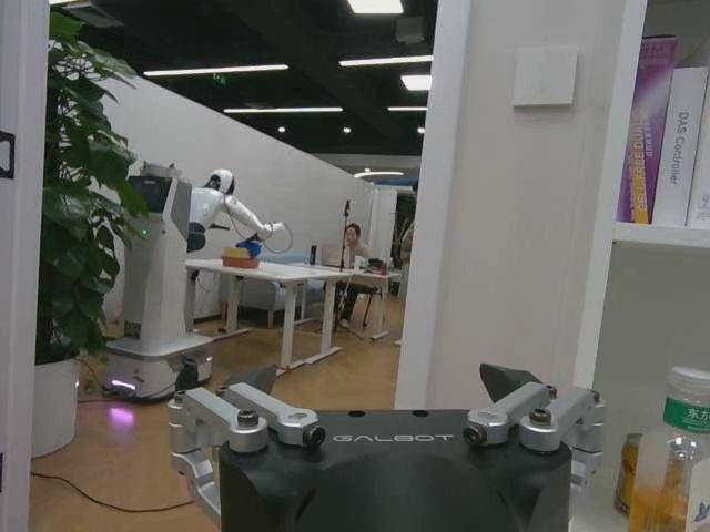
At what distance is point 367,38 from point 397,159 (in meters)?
1.70

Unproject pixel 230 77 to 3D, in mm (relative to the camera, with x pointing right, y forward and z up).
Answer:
(-2053, 7050, 3159)

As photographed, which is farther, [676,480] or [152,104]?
[152,104]

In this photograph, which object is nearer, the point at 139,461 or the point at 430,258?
the point at 430,258

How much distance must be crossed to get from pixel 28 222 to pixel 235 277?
2.70 m

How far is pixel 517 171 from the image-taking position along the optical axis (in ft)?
2.24

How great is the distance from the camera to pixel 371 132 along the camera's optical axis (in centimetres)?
649.3

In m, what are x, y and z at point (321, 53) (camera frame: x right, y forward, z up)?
(-0.492, 6.048, 3.034)

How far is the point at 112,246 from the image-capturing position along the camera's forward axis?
6.175ft

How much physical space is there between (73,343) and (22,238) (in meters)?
0.75

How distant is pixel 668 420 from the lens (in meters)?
0.43

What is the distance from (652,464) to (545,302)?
0.28 m

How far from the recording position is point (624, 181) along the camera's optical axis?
468 mm

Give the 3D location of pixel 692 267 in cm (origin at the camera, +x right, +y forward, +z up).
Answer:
(46.1, 59.1, 0.4)

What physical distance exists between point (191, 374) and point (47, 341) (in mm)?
856

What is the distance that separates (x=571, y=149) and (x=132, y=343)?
7.983 ft

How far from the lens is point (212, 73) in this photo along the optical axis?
7.00 meters

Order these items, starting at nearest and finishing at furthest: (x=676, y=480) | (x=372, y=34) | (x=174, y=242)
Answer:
(x=676, y=480) < (x=174, y=242) < (x=372, y=34)

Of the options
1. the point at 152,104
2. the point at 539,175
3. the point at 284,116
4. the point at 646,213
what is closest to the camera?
the point at 646,213

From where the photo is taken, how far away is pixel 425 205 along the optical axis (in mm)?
733

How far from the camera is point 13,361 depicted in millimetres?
1234

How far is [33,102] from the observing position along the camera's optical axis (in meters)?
1.20

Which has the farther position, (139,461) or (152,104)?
(152,104)
